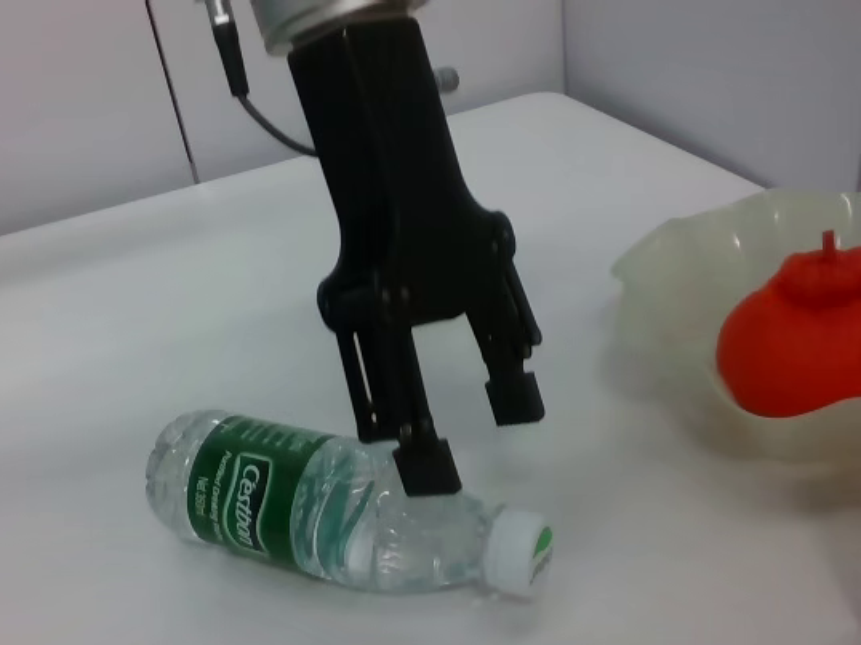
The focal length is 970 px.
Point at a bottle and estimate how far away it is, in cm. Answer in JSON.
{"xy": [311, 503], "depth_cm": 39.2}
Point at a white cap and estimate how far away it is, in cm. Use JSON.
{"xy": [520, 543], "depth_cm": 36.7}
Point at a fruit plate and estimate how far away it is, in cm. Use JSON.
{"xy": [695, 268], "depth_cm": 52.5}
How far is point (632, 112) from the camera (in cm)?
83.1
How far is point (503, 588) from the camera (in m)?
0.378
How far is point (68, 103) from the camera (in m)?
0.813
